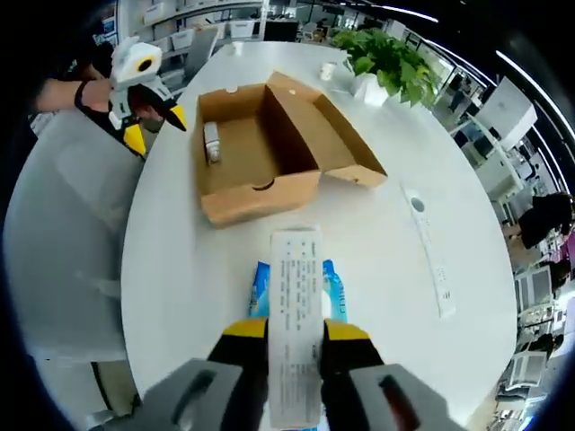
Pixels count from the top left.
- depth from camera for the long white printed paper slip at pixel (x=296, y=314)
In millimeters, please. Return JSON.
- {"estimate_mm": 87}
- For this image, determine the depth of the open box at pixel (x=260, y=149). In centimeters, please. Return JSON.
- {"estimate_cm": 35}
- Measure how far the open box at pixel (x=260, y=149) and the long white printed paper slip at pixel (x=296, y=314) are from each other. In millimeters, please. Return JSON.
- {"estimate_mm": 338}
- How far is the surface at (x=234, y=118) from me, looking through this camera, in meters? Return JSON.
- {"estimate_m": 0.38}
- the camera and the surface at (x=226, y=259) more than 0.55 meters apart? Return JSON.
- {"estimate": false}
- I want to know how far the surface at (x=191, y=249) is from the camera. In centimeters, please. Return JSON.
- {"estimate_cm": 25}
